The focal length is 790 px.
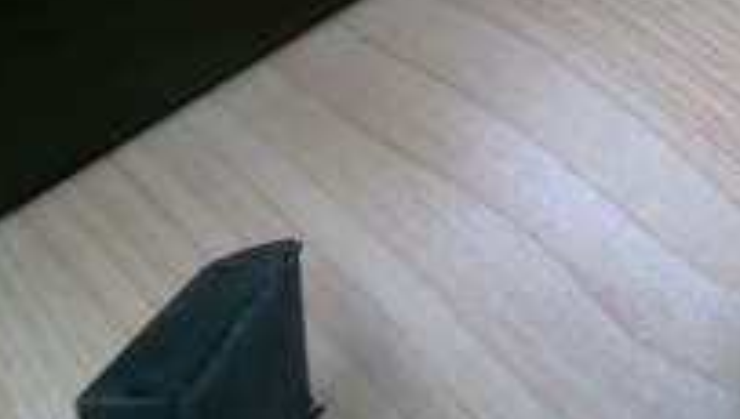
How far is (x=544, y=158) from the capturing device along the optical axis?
12.1 cm

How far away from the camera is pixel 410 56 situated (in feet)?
0.446

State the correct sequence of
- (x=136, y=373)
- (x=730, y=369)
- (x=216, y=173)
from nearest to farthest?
(x=136, y=373), (x=730, y=369), (x=216, y=173)

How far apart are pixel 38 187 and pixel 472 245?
0.216 ft

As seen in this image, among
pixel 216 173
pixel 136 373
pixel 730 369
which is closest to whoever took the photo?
pixel 136 373

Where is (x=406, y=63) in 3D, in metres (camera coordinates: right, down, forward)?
(0.007, -0.025, 0.135)

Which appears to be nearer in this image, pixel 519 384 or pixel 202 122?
pixel 519 384

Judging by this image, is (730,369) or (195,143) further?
(195,143)

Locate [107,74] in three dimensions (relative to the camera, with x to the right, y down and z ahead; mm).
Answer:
(-37, -19, 122)

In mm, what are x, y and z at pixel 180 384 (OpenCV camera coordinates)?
(-15, 14, 65)

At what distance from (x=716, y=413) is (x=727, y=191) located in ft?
0.116

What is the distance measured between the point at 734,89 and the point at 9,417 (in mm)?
117

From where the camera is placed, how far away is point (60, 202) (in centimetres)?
12.9

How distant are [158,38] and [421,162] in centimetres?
4.2

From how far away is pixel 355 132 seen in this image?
129 mm

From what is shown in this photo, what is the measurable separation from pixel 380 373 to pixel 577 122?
0.051m

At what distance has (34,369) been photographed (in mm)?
115

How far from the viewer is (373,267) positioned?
0.379ft

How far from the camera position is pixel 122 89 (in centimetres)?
12.5

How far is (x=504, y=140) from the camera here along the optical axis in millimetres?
124

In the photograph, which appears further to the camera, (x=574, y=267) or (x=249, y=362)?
(x=574, y=267)

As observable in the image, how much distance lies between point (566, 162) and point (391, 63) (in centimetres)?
3.5

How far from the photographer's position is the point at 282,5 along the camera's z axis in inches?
5.25
